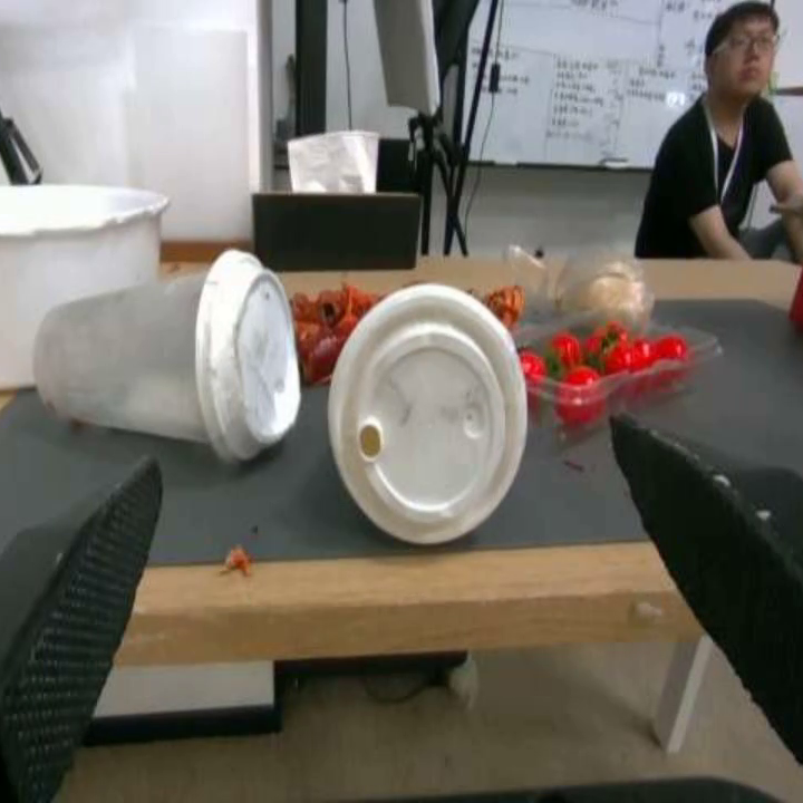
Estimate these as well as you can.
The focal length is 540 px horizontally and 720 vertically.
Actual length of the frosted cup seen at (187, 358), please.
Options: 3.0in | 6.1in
6.1in
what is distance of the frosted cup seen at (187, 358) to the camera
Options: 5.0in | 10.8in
10.8in
